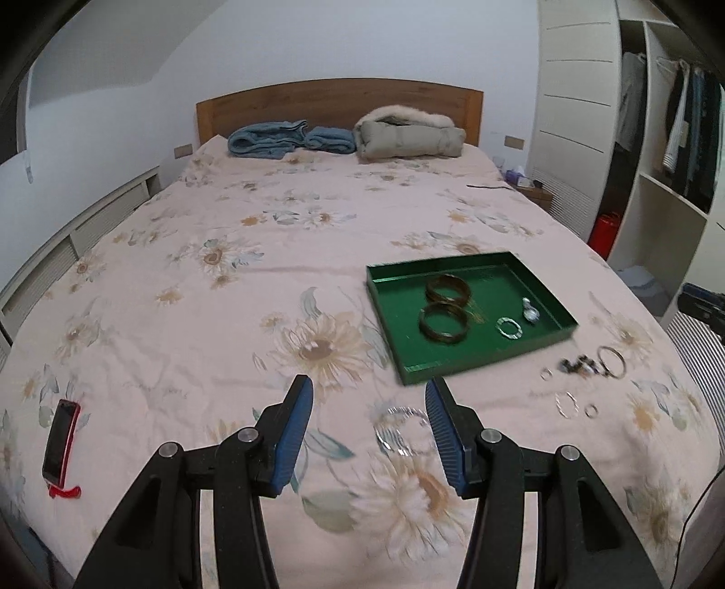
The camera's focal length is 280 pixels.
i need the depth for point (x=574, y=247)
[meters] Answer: It's about 0.633 meters away.
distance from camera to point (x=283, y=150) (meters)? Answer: Somewhere near 1.205 meters.
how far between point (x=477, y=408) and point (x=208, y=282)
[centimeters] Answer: I get 49.9 centimeters.
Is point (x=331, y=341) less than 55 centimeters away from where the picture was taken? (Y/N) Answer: Y
